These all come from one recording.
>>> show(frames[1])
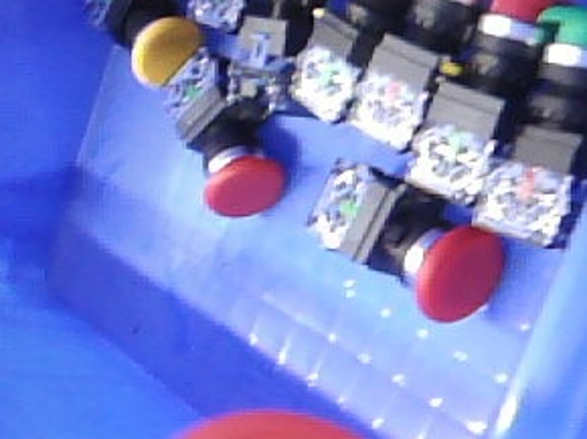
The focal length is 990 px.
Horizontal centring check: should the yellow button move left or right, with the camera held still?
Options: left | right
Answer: right
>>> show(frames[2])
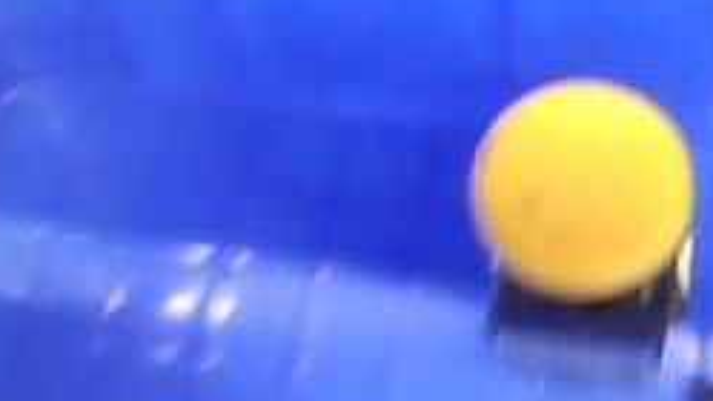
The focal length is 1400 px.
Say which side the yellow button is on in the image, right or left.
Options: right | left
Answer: right
